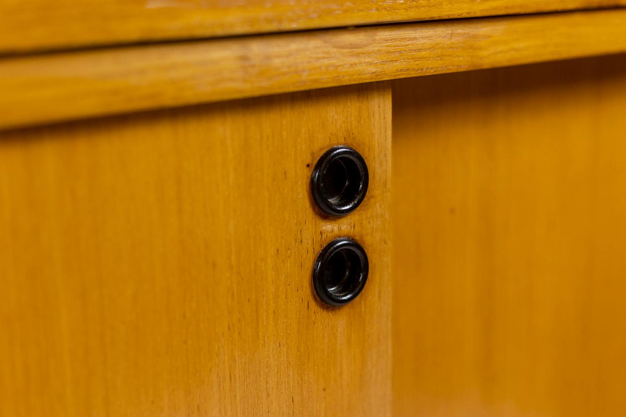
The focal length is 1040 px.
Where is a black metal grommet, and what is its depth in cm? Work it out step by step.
Location: (339, 181)
Endpoints: (332, 215), (346, 146)
Span in the image = √((346 − 332)² + (215 − 146)²) = 70 px
Actual span ≈ 3.0 cm
Distance = focal length × actual span ÷ span in the image = 1040 × 3.0 ÷ 70 = 44.6 cm
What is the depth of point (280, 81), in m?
0.398
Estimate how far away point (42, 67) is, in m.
0.355
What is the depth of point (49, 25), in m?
0.354
